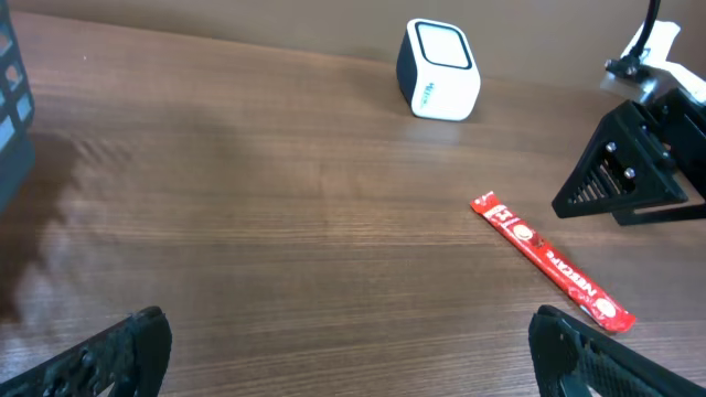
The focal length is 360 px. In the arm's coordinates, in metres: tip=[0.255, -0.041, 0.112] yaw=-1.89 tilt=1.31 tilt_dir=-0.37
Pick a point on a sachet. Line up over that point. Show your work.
Sachet: pixel (551, 263)
Where the gripper would land: below the image
Gap right in the image ~ 0.197 m
Gap up in the image ~ 0.145 m
Image right, in the arm's axes = (cos(yaw), sin(yaw)) = (cos(-1.89), sin(-1.89)) = (-0.314, -0.949)
Image up, in the arm's axes = (-sin(yaw), cos(yaw)) = (0.949, -0.314)
Move = gap right * image right + gap up * image up = 0.197 * (-0.314, -0.949) + 0.145 * (0.949, -0.314) = (0.076, -0.232) m
Goal = tip + move = (0.255, -0.041) + (0.076, -0.232) = (0.331, -0.273) m
Distance to move = sqrt(0.076**2 + (-0.232)**2) = 0.244 m
Lined up to begin with (within 0.02 m)? 0.244 >= 0.02, so no
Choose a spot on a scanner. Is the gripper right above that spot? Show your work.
Scanner: pixel (440, 84)
Where the gripper would land: below the image
Gap right in the image ~ 0.121 m
Gap up in the image ~ 0.375 m
Image right, in the arm's axes = (cos(yaw), sin(yaw)) = (cos(-1.89), sin(-1.89)) = (-0.314, -0.949)
Image up, in the arm's axes = (-sin(yaw), cos(yaw)) = (0.949, -0.314)
Move = gap right * image right + gap up * image up = 0.121 * (-0.314, -0.949) + 0.375 * (0.949, -0.314) = (0.318, -0.233) m
Goal = tip + move = (0.255, -0.041) + (0.318, -0.233) = (0.573, -0.274) m
Distance to move = sqrt(0.318**2 + (-0.233)**2) = 0.394 m
Lined up (within 0.02 m)? 0.394 >= 0.02, so no
